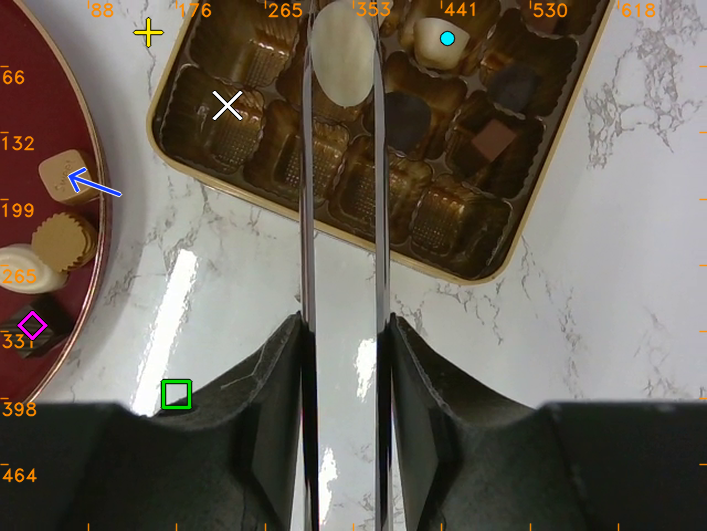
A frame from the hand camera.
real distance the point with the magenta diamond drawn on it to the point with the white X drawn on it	16 centimeters
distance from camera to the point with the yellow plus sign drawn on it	25 centimeters
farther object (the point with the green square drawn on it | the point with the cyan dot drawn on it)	the point with the green square drawn on it
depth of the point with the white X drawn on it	24 centimeters
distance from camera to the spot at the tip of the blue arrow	23 centimeters
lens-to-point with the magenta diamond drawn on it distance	23 centimeters
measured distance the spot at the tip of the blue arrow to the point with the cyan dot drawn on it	21 centimeters
